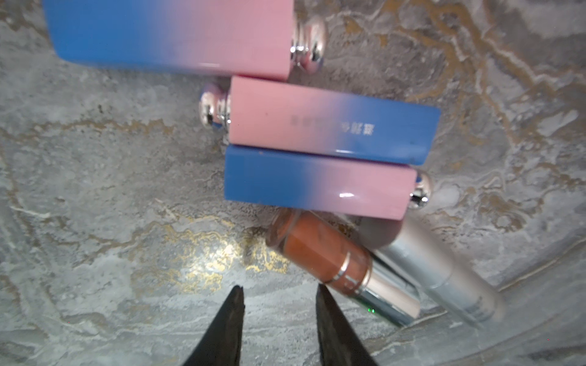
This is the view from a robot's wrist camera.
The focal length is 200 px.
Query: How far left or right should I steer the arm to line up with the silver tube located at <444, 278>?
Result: 6.9 centimetres to the right
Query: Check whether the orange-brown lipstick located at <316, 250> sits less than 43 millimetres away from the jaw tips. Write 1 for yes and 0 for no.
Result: 1
